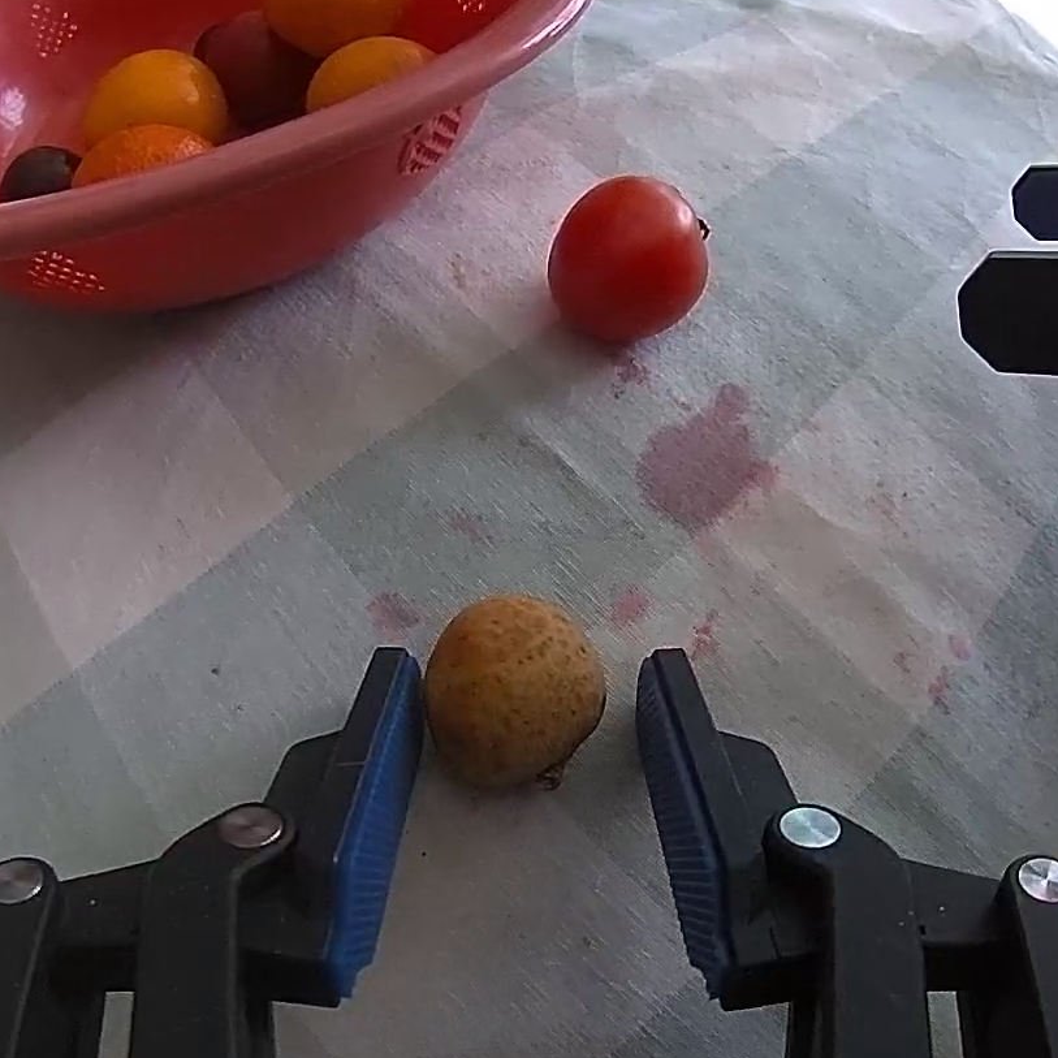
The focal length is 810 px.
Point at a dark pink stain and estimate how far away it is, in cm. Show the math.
Pixel: (705, 458)
Endpoints: (678, 422), (735, 502)
Apparent size = √((735 − 678)² + (502 − 422)²) = 98 px
Real size ≈ 1.9 cm
Depth = focal length × real size / apparent size = 810 × 1.9 / 98 = 15.7 cm
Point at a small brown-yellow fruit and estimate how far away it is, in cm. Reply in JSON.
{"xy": [514, 705], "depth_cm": 10.4}
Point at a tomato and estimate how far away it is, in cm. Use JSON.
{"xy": [627, 260], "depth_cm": 14.6}
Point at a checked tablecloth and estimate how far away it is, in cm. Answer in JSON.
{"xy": [879, 68], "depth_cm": 23.0}
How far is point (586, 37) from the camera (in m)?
0.23
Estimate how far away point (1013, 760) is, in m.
0.12
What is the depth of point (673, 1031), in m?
0.10
